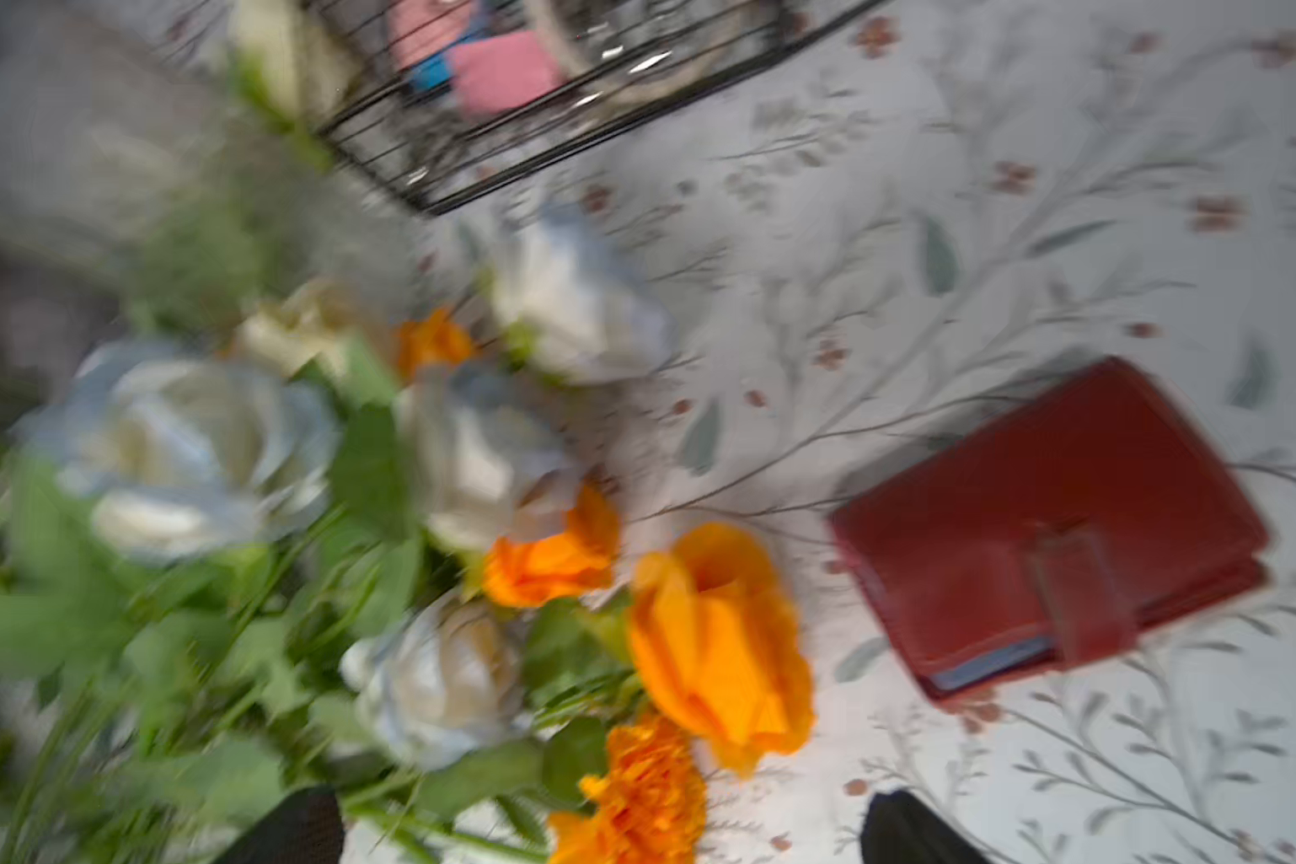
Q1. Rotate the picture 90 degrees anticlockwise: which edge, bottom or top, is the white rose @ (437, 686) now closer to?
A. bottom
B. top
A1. A

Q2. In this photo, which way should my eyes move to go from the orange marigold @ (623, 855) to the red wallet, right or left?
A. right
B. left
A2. A

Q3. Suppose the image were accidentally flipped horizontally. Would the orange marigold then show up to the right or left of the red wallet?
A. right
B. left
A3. A

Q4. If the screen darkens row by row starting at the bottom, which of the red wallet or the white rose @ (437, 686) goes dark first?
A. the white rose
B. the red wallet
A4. A

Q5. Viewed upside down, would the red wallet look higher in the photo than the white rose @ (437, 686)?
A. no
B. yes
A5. A

